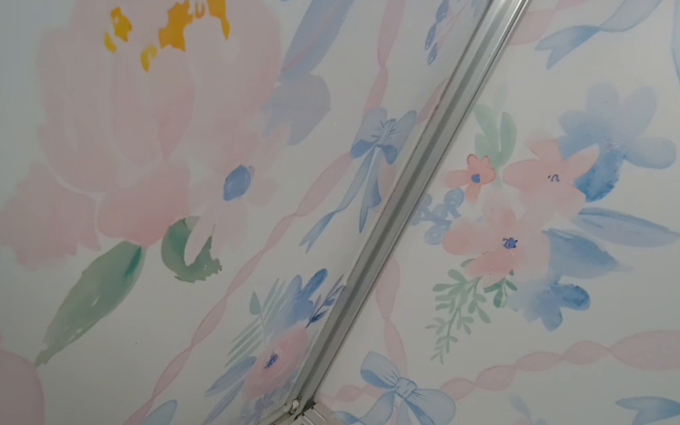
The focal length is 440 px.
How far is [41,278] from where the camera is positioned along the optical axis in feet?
0.679

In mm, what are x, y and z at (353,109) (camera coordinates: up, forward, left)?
(81, 412, -7)

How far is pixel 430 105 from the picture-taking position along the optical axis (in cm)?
57.8

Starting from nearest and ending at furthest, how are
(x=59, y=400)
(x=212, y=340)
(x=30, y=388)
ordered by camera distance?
1. (x=30, y=388)
2. (x=59, y=400)
3. (x=212, y=340)

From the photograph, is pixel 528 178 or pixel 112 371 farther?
pixel 528 178

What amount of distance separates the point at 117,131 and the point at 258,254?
20.6 centimetres

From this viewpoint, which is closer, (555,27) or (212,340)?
(212,340)

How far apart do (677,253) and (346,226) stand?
0.342 m

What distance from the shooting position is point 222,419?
1.734ft

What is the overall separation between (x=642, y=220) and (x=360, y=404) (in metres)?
0.416

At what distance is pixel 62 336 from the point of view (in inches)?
9.35

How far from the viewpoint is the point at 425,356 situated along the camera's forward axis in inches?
25.37

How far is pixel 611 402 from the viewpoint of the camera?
557 millimetres

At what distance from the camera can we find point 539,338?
0.587m

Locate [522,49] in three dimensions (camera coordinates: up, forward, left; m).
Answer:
(0.171, 0.596, -0.202)

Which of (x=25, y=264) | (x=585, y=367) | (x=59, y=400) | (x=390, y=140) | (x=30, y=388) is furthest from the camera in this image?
(x=585, y=367)

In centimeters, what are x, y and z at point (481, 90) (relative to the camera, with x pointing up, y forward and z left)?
(13.3, 60.9, -16.5)

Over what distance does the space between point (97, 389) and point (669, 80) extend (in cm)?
61.4

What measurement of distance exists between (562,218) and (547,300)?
9.3 centimetres

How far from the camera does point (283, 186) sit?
37.5 cm

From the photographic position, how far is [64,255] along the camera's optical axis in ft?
0.700

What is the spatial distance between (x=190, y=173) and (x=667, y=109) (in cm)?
50.6

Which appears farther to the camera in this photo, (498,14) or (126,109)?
(498,14)
